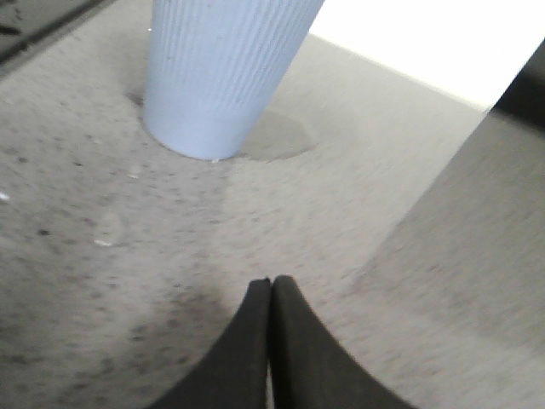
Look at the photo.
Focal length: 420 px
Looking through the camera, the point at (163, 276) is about 6.4 in away.
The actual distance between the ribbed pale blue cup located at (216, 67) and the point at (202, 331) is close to 4.4 in.
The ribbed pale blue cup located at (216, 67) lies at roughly 7.4 in from the camera.
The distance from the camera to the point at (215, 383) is 2.5 in.
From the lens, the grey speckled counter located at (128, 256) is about 6.4 in away.
